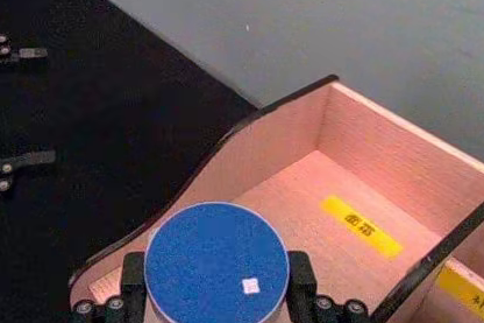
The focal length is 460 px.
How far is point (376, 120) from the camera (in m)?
0.26
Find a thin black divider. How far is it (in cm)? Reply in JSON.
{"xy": [436, 253], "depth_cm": 18.8}
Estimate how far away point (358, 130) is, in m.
0.27
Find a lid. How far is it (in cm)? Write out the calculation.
Location: (216, 268)
Edges: (144, 269), (289, 269)
Apparent size = 289 - 144 = 145 px
Real size: about 4.5 cm
Distance = focal length * real size / apparent size = 460 * 4.5 / 145 = 14.3 cm
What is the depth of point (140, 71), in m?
0.55
